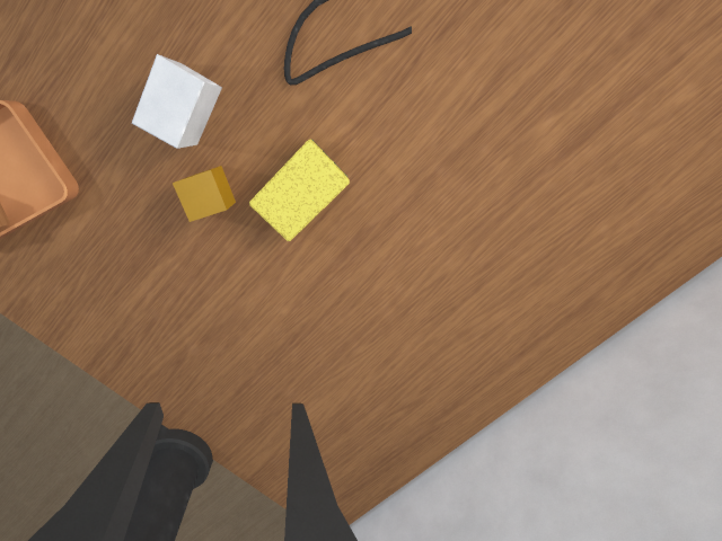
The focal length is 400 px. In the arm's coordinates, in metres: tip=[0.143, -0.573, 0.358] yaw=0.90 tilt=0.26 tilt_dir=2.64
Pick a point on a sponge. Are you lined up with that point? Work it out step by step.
Sponge: pixel (299, 191)
Going straight down, the gripper lands at: (300, 205)
Gap right in the image: about -0.001 m
Gap up in the image: about 0.014 m
Image right, in the arm's axes = (cos(yaw), sin(yaw)) = (cos(0.90), sin(0.90)) = (0.622, 0.783)
Image up, in the arm's axes = (-sin(yaw), cos(yaw)) = (-0.783, 0.622)
Move = gap right * image right + gap up * image up = -0.001 * (0.622, 0.783) + 0.014 * (-0.783, 0.622) = (-0.012, 0.008) m
Target = tip + move = (0.143, -0.573) + (-0.012, 0.008) = (0.131, -0.565) m
Distance to move = sqrt((-0.012)^2 + 0.008^2) = 0.014 m
Lined up (within 0.02 m)? 0.014 < 0.02, so yes
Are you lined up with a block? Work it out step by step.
Block: pixel (175, 103)
Going straight down, the gripper lands at: (300, 205)
Gap right in the image: about -0.101 m
Gap up in the image: about 0.089 m
Image right, in the arm's axes = (cos(yaw), sin(yaw)) = (cos(0.90), sin(0.90)) = (0.622, 0.783)
Image up, in the arm's axes = (-sin(yaw), cos(yaw)) = (-0.783, 0.622)
Move = gap right * image right + gap up * image up = -0.101 * (0.622, 0.783) + 0.089 * (-0.783, 0.622) = (-0.133, -0.024) m
Target = tip + move = (0.143, -0.573) + (-0.133, -0.024) = (0.010, -0.597) m
Distance to move = sqrt((-0.133)^2 + (-0.024)^2) = 0.135 m
Lined up (within 0.02 m)? 0.135 >= 0.02, so no
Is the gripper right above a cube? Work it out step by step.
Cube: pixel (204, 194)
Going straight down, the gripper lands at: (300, 205)
Gap right in the image: about -0.089 m
Gap up in the image: about 0.011 m
Image right, in the arm's axes = (cos(yaw), sin(yaw)) = (cos(0.90), sin(0.90)) = (0.622, 0.783)
Image up, in the arm's axes = (-sin(yaw), cos(yaw)) = (-0.783, 0.622)
Move = gap right * image right + gap up * image up = -0.089 * (0.622, 0.783) + 0.011 * (-0.783, 0.622) = (-0.064, -0.063) m
Target = tip + move = (0.143, -0.573) + (-0.064, -0.063) = (0.079, -0.636) m
Distance to move = sqrt((-0.064)^2 + (-0.063)^2) = 0.090 m
Lined up (within 0.02 m)? 0.090 >= 0.02, so no
